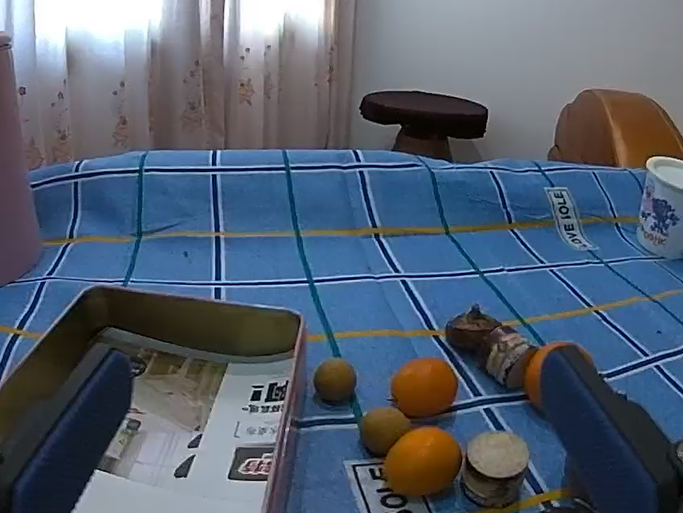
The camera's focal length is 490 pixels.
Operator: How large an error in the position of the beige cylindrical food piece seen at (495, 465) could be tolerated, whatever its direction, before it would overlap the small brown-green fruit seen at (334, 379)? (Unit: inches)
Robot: 3 inches
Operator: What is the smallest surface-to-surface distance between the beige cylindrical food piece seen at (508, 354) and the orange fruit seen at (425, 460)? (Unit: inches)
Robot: 3 inches
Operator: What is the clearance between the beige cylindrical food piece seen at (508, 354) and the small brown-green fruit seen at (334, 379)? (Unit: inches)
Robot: 3 inches
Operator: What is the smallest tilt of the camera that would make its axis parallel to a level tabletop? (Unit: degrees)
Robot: 28 deg
